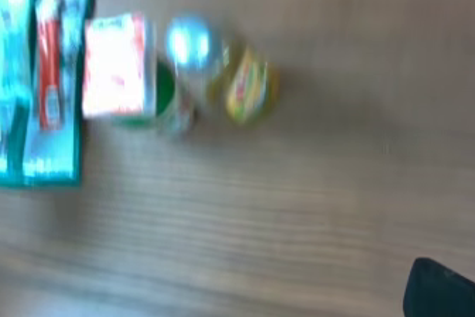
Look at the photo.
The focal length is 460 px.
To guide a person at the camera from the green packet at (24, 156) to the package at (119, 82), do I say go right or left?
right
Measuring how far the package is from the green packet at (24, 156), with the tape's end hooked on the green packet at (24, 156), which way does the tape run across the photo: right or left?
right
